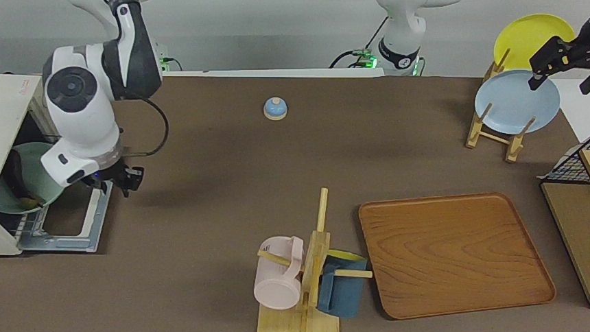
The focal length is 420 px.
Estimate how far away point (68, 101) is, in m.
0.584
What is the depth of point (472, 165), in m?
1.067
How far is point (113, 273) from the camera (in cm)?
89.4
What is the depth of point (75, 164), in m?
0.691
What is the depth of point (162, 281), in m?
0.885
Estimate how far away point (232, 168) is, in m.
1.053
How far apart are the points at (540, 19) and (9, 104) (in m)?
1.282
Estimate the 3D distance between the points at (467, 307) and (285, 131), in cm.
58.5
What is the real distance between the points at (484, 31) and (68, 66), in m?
1.870
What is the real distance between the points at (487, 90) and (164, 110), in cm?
85.1
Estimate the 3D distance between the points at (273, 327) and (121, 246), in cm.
37.4
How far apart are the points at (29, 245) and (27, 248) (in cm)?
0.8
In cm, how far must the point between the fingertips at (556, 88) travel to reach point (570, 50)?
10.1
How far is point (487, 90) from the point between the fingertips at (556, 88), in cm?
34.9
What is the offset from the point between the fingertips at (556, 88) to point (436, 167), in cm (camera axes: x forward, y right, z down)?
32.3, -7.7, 14.5
